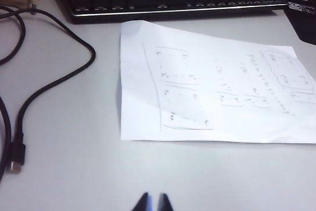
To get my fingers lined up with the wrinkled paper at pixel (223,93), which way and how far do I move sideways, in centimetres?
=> 5.9 cm right, roughly.
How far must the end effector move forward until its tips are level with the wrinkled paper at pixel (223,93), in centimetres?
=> 22.0 cm along the approach axis.
